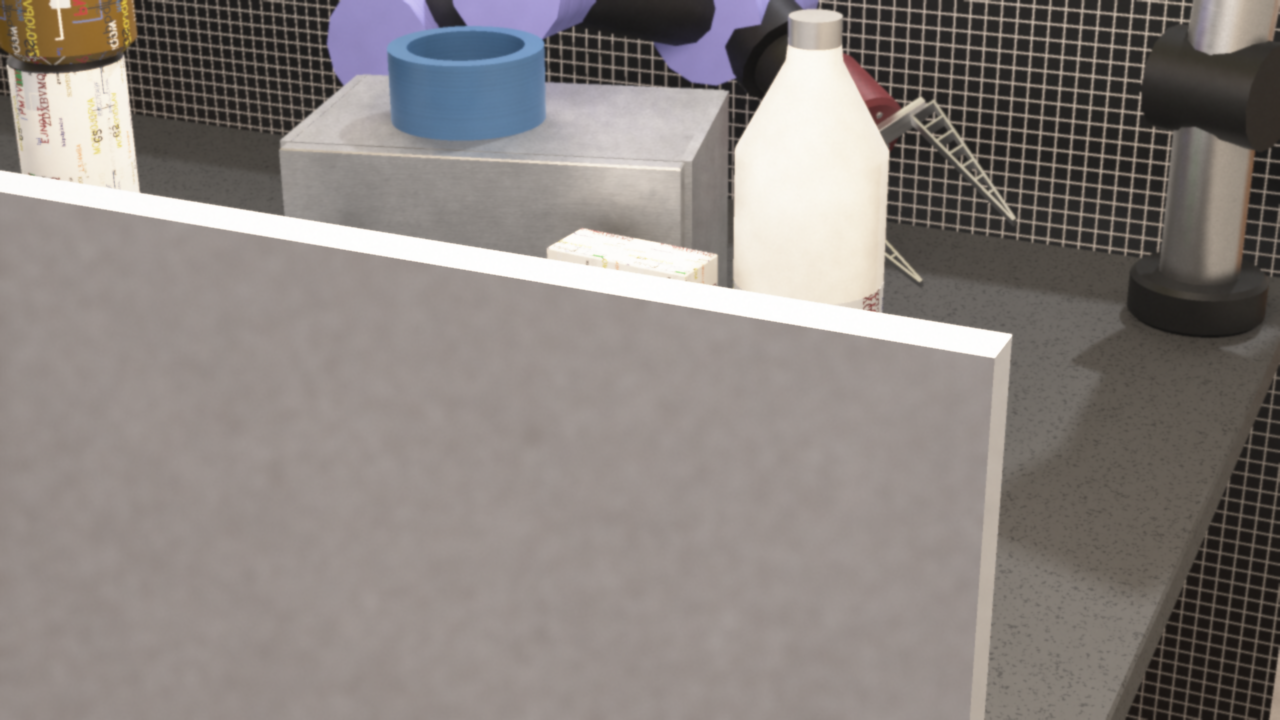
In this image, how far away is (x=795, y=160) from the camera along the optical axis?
1.105m

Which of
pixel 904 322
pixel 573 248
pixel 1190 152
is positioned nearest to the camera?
pixel 904 322

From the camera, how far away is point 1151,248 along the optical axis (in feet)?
5.757

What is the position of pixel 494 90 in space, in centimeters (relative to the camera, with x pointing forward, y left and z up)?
(124.6, 9.1, 16.8)

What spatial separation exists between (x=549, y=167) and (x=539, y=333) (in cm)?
53.6

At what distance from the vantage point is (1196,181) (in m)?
1.457

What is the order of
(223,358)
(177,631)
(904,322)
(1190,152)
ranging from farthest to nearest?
(1190,152), (177,631), (223,358), (904,322)

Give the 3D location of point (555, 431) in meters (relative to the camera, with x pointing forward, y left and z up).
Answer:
(0.702, 0.030, -0.025)

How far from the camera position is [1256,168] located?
1.689m

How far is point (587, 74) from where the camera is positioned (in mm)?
1933

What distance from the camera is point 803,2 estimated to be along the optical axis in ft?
5.067

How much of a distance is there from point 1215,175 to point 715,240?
0.389 metres

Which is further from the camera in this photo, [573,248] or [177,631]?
[573,248]

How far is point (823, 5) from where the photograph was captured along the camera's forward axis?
5.914 ft

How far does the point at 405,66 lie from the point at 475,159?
8.2 centimetres

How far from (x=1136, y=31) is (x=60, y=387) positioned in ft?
3.745

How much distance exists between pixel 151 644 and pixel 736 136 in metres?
1.145

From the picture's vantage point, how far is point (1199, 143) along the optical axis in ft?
4.743

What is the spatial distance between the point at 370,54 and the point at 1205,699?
39.54 inches

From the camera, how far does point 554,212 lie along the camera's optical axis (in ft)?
4.020

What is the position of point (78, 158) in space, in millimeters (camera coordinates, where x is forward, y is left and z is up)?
(1157, 326, 117)

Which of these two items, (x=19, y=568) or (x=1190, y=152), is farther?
(x=1190, y=152)
